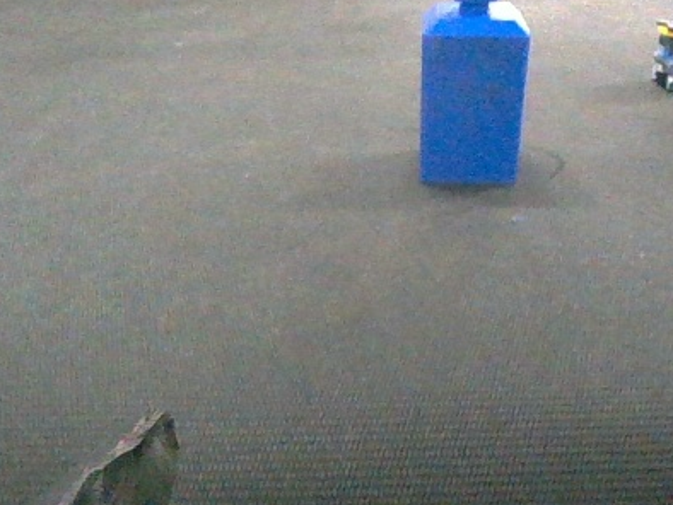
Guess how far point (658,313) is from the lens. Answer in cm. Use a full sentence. From where the picture was taken, point (658,313) is about 23.2 cm away.
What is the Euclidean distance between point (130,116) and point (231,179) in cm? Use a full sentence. The vector from point (130,116) to point (231,179) has a length of 12.6 cm.
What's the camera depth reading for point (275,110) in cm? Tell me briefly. From the lens, point (275,110) is about 43.8 cm away.
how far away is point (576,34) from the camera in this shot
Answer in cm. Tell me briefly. By my estimate, point (576,34) is 60.2 cm from the camera.
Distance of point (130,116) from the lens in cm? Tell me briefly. The picture puts point (130,116) at a depth of 43.7 cm.
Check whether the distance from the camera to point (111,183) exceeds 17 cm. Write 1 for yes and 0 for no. 1
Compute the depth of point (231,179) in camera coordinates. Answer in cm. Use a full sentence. From where the picture was taken, point (231,179) is about 34.7 cm away.
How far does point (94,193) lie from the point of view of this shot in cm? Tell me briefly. Point (94,193) sits 33.9 cm from the camera.
